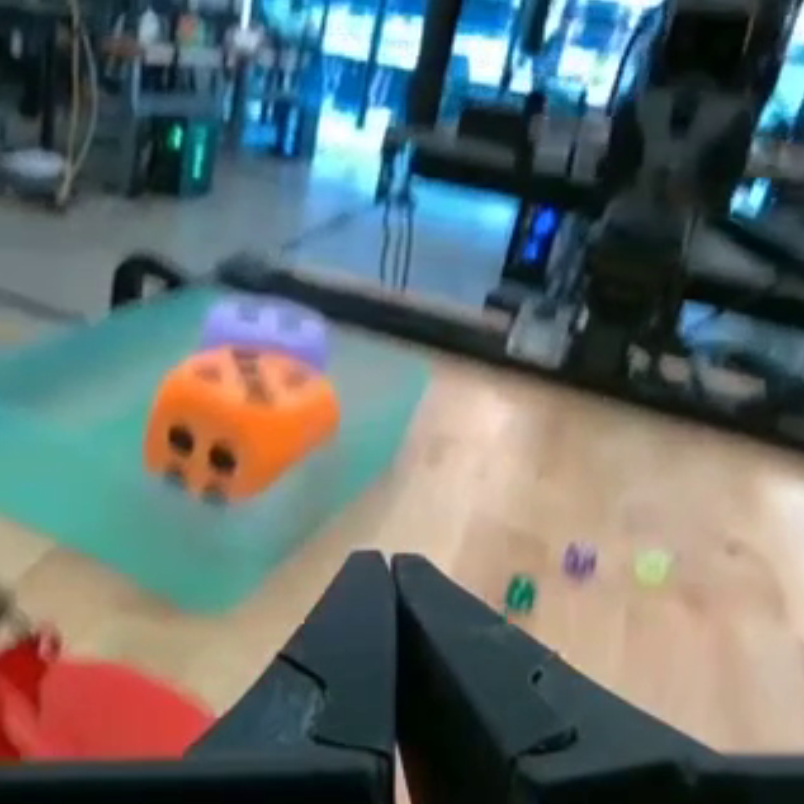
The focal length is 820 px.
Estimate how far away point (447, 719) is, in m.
0.076
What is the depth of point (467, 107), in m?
1.153
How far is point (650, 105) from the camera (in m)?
0.454
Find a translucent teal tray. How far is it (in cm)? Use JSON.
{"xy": [188, 536], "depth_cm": 36.1}
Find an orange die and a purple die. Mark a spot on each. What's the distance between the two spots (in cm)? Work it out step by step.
Orange die: at (244, 409), depth ≈ 39.6 cm
Purple die: at (249, 320), depth ≈ 50.4 cm
Difference across the image ≈ 5.9 cm
Depth difference = 50.4 − 39.6 = 10.8 cm
Distance = √(difference across the image² + depth difference²) = √(5.9² + 10.8²) = 12.3 cm
